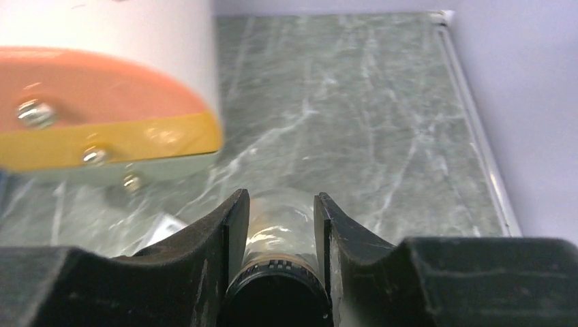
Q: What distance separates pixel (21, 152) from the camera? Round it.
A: 27 centimetres.
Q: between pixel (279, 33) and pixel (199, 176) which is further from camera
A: Pixel (279, 33).
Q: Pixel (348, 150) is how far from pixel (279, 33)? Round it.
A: 24 centimetres.
